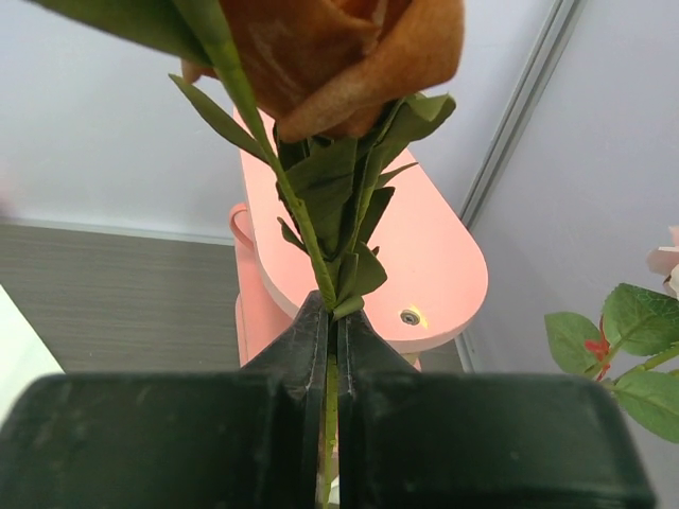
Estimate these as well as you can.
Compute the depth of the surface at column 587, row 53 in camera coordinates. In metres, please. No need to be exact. roughly 0.56 m
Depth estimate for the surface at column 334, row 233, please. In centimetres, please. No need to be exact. roughly 10 cm
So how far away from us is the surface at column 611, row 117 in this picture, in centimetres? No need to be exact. roughly 51 cm
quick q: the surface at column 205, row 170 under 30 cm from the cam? no
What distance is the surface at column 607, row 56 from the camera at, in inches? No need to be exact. roughly 21 in
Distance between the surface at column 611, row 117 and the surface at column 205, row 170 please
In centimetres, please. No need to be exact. roughly 62 cm
